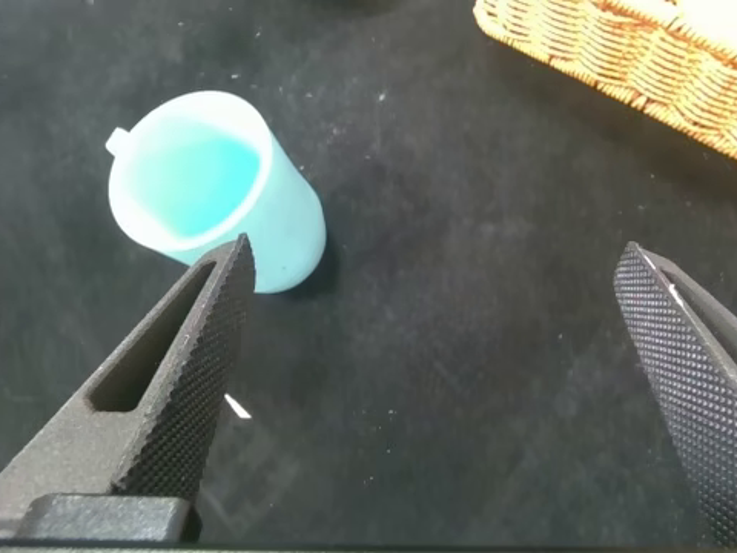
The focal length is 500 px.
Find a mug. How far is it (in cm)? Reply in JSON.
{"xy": [209, 183], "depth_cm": 26.2}
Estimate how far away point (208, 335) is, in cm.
9.4
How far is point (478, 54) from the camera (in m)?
0.314
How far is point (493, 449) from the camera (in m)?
0.243
